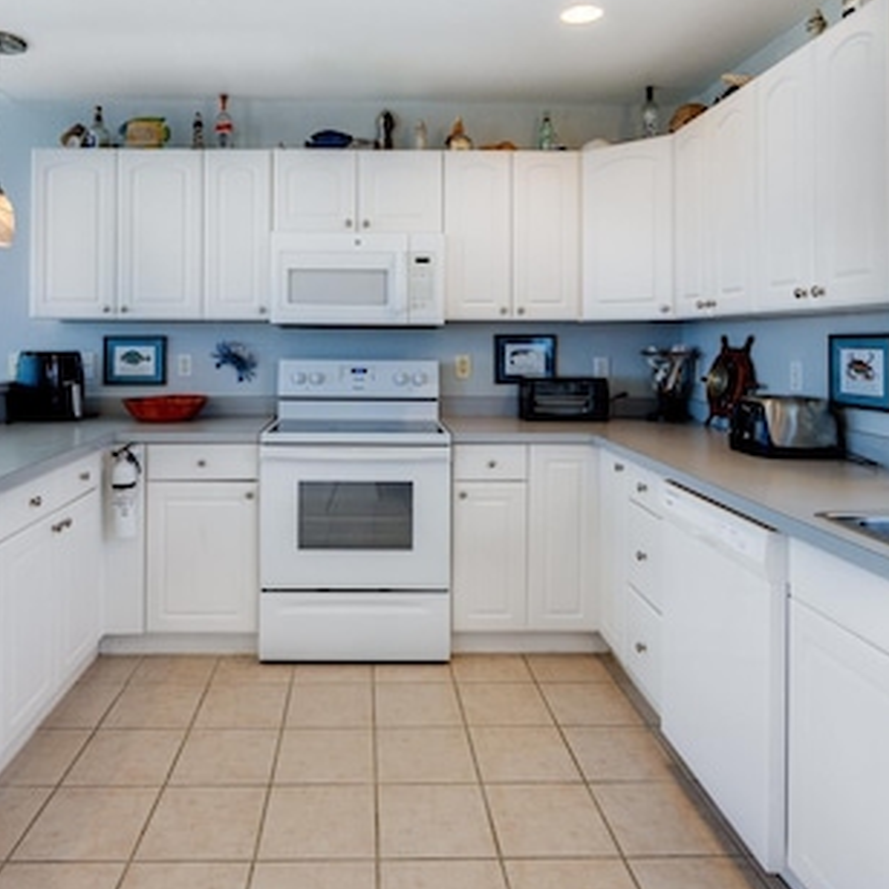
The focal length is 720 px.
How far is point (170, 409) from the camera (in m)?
3.242
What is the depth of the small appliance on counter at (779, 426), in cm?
223.4
